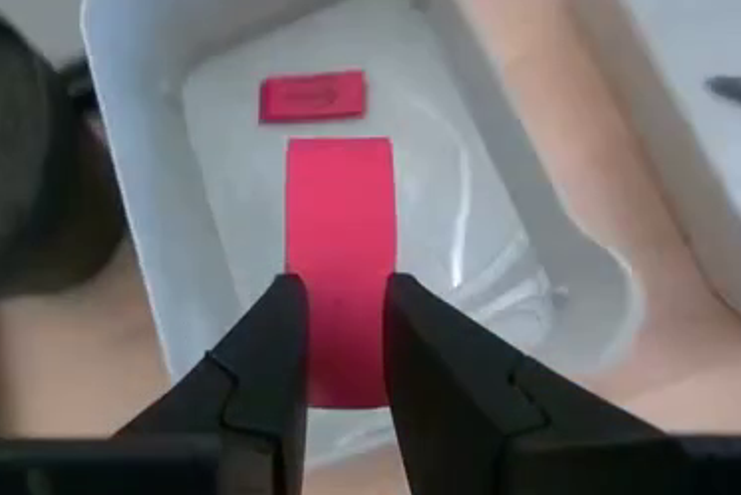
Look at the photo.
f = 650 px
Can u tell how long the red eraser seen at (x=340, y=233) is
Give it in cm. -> Probably 4.6 cm.
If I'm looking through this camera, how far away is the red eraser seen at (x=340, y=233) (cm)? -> 10.9 cm, roughly.
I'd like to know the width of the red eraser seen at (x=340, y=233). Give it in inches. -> I'd estimate 0.7 in.
